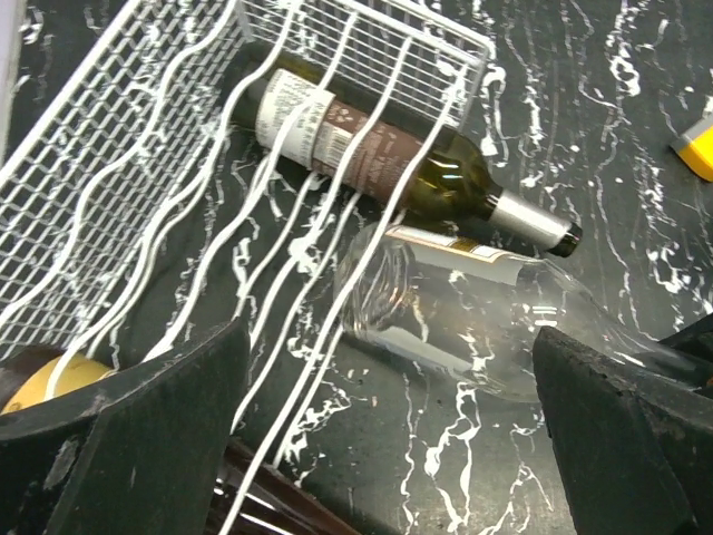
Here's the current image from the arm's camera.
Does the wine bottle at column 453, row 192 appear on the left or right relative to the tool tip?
Confirmed: right.
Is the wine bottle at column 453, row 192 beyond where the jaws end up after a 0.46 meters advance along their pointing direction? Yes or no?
no
